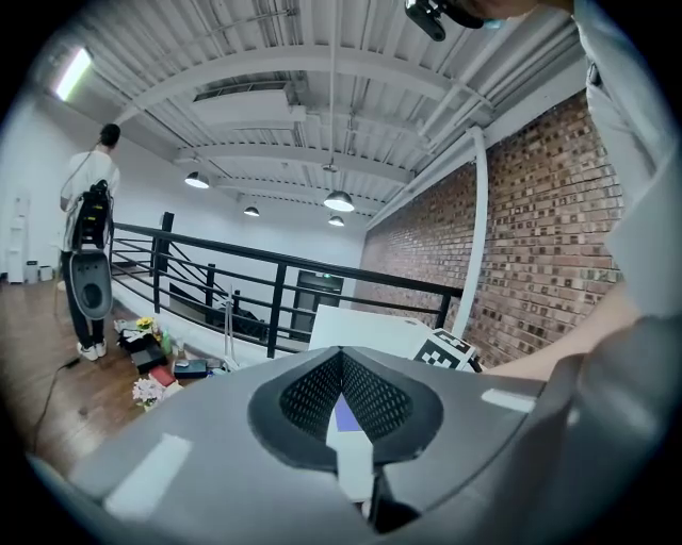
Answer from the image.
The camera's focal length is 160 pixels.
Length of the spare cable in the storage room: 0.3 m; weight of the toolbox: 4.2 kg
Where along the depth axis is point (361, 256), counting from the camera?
around 6.3 meters

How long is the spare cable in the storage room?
The spare cable in the storage room is 0.3 m long.

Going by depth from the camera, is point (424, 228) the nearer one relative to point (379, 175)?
yes

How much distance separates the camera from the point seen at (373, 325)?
around 0.7 meters

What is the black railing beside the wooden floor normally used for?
Keeping people from falling

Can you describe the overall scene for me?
This is a wide fisheye view of an indoor space with a white beamed ceiling, hanging lamps and a brick wall on the right. A person stands on the wooden floor at the left with gear on their back, near a black railing and a cluster of items that includes flowers. Dark gripper jaws fill the lower middle of the view.

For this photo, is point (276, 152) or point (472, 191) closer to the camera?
point (472, 191)

